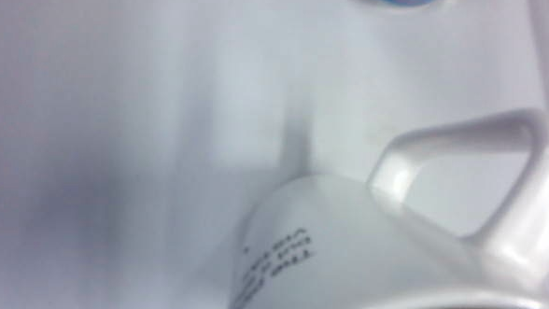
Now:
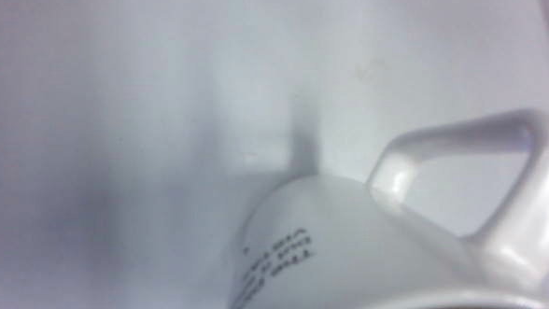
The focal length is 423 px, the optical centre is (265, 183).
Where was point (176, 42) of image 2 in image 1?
[202, 91]
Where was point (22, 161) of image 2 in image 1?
[39, 191]
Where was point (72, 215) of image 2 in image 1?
[80, 248]
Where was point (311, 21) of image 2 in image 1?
[329, 83]
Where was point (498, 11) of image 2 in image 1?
[502, 90]
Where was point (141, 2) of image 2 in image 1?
[173, 50]
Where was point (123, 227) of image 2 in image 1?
[129, 264]
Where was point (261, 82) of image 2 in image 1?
[277, 136]
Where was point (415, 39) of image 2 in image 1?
[423, 109]
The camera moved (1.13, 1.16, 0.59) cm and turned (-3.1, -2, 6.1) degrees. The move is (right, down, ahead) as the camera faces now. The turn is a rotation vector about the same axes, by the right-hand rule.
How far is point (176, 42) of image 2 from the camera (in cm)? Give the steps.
In image 1: (202, 91)
Lens distortion: small
Without the rotation = (202, 91) rotated by (3.1, 2, -6.1) degrees = (206, 74)
Shift in y = 74 − 42 = 32 px
Pixels from centre = 74 − 183 = -109 px
Depth = (focal length × move down − pixels from centre × move ahead) / shift = (423 × 1.16 − (-109) × 0.59) / 32 = (490.68 − (-64.31)) / 32 = 554.99 / 32 = 17.3 cm
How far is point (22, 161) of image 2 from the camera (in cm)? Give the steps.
In image 1: (39, 191)
Lens distortion: small
Without the rotation = (39, 191) rotated by (3.1, 2, -6.1) degrees = (59, 191)
Shift in x = 59 − 22 = 37 px
Pixels from centre = 59 − 265 = -206 px
Depth = (focal length × move right − pixels from centre × move ahead) / shift = (423 × 1.13 − (-206) × 0.59) / 37 = (477.99 − (-121.54)) / 37 = 599.53 / 37 = 16.2 cm
